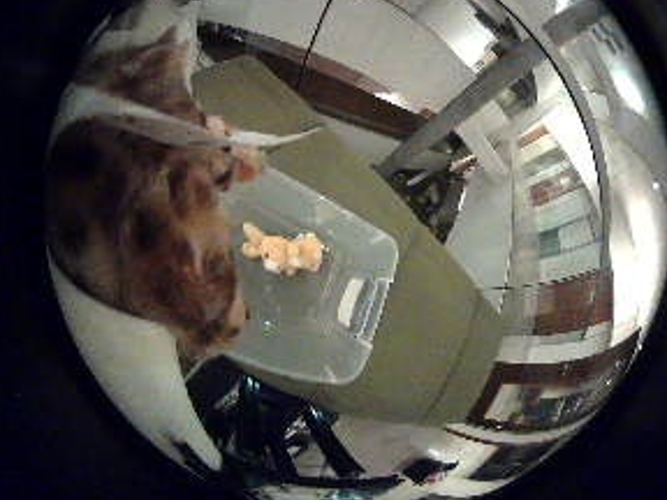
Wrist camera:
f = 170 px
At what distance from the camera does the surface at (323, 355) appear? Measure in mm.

358 millimeters from the camera.

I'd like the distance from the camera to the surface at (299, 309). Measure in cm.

It's about 45.3 centimeters away.

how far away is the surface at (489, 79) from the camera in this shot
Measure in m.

About 1.413 meters from the camera.

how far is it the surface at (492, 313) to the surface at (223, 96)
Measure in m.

Somewhere around 1.767 meters.

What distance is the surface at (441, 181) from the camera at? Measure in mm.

5083 millimeters.

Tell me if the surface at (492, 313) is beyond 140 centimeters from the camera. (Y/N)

N.

